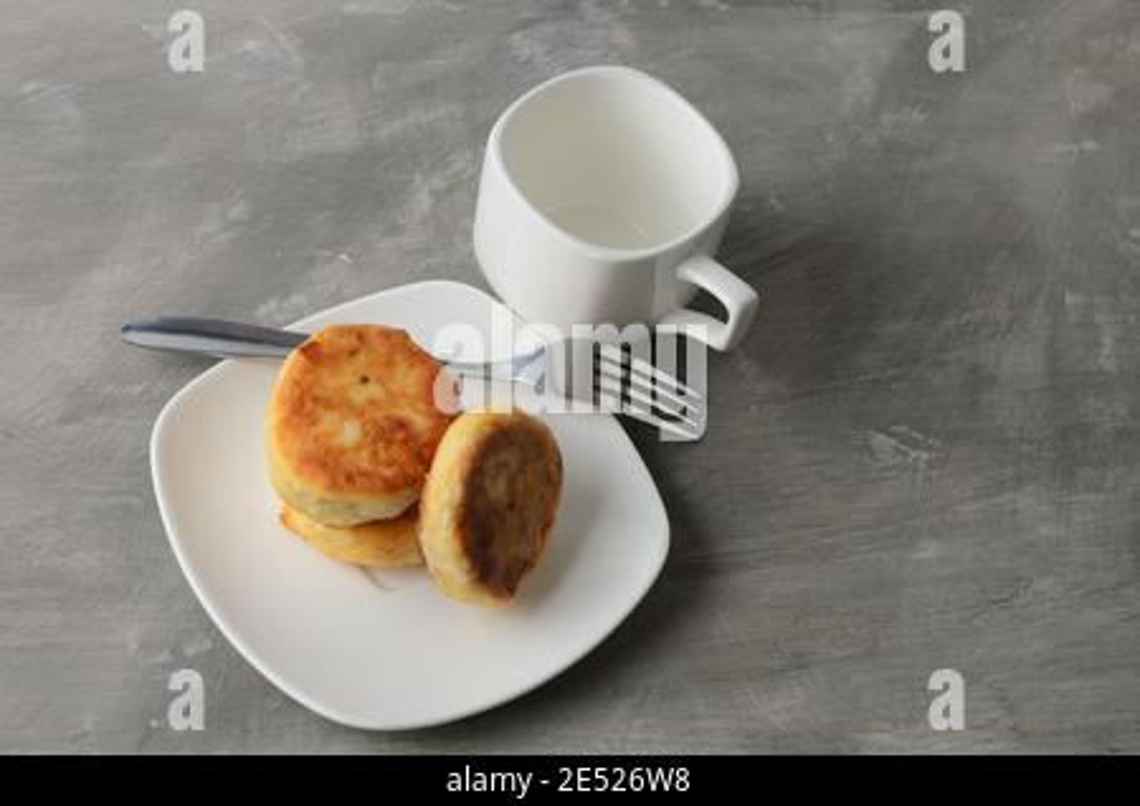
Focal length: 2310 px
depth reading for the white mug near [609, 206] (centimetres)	81.2
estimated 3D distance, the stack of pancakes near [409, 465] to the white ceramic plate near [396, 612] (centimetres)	5.0
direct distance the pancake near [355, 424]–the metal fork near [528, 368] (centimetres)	8.2
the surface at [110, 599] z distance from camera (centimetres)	74.1
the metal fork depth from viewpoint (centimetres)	77.4
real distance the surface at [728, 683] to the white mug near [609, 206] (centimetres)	17.7
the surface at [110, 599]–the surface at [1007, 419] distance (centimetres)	31.3
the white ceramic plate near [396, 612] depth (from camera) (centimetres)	72.8
